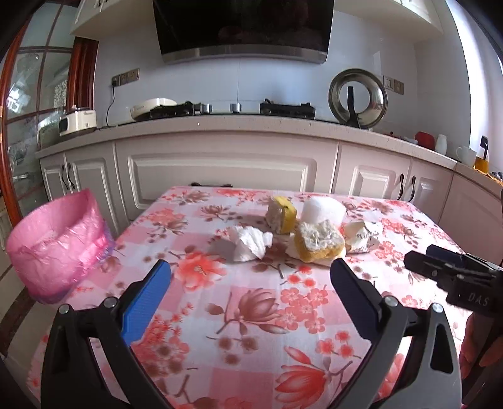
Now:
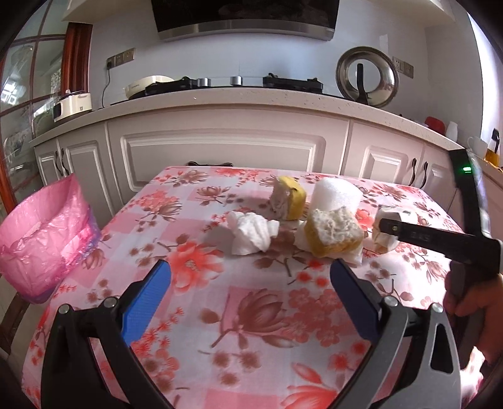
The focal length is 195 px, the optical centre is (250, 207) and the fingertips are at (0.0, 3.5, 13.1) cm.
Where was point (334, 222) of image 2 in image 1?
[318, 232]
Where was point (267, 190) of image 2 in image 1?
[263, 209]
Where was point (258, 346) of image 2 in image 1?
[256, 333]
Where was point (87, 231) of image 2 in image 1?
[103, 240]
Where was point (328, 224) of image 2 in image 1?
[313, 234]
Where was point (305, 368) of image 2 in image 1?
[296, 351]
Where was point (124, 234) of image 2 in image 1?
[136, 244]
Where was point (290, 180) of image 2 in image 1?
[282, 199]
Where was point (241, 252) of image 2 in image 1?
[241, 258]
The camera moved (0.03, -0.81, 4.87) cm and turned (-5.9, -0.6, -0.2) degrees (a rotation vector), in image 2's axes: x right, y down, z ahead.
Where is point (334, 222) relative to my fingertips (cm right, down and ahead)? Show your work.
Match in image 1: (318, 232)
Lens distortion: too large to triangulate
Depth ≈ 20.5 cm
Right of the camera ≈ 9.4 cm
Down from the camera ≈ 1.8 cm
From the fingertips = (right, down, depth) - fingertips = (9.4, 1.8, 20.5) - (0.0, 3.5, 13.1) = (9.4, -1.7, 7.4) cm
Between the fingers? no
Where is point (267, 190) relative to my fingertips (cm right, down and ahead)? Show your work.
Match in image 1: (263, 209)
Lens distortion: small
With the camera's turn undone = (263, 209) rotated by (5.9, 0.6, 0.2) degrees = (265, 189)
Disparity in x = 265 - 267 = -2 px, too small to triangulate
Depth ≈ 38.4 cm
Right of the camera ≈ 3.3 cm
Down from the camera ≈ -3.2 cm
From the fingertips = (right, down, depth) - fingertips = (3.3, -3.2, 38.4) - (0.0, 3.5, 13.1) = (3.3, -6.7, 25.3) cm
Between the fingers? no
